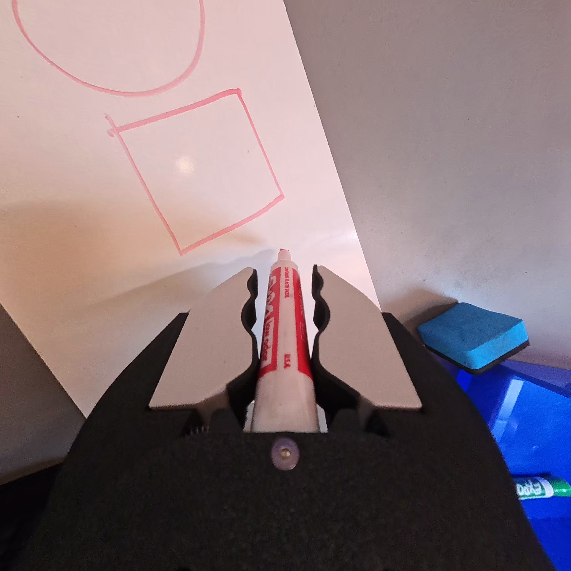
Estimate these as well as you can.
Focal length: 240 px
Is the red marker at 282,333 farther from the camera than the point at 115,349? Answer in JSON.
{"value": false}

What depth would a depth sensor at the camera report for the point at 451,311 in centimeters? Roughly is fine. Answer in JSON.
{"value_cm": 20}

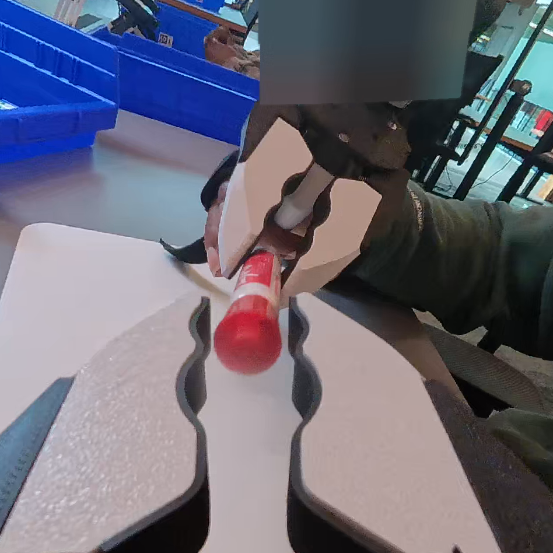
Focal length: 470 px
Is the point at 550,476 farther from the camera than the point at 129,333? Answer in JSON.
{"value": true}

What depth would a depth sensor at the camera report for the point at 361,336 in centimeters? Roughly is fine. Answer in JSON.
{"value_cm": 11}

